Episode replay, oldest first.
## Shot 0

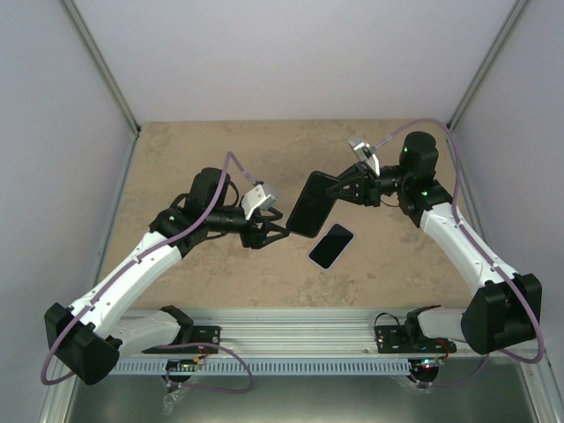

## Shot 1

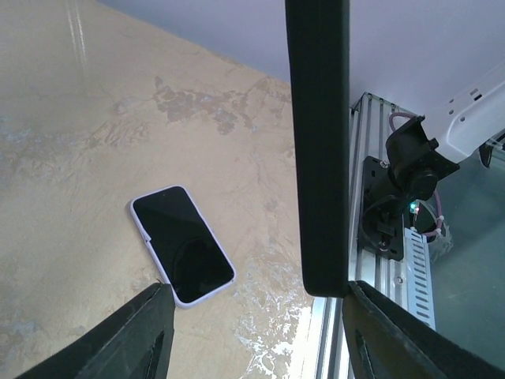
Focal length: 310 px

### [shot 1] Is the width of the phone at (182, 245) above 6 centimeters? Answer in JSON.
{"result": true}

